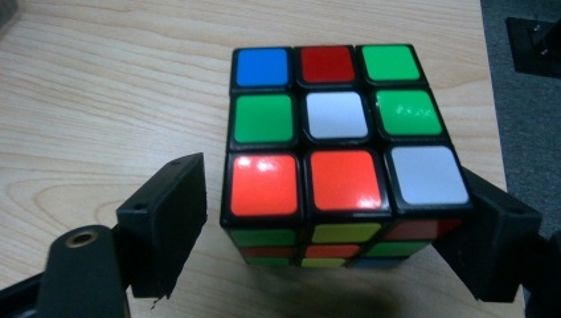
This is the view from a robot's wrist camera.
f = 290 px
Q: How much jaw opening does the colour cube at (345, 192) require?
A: ~4.9 centimeters
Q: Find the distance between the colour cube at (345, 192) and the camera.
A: ~5.8 centimeters
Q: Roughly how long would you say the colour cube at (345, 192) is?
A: ~7.2 centimeters
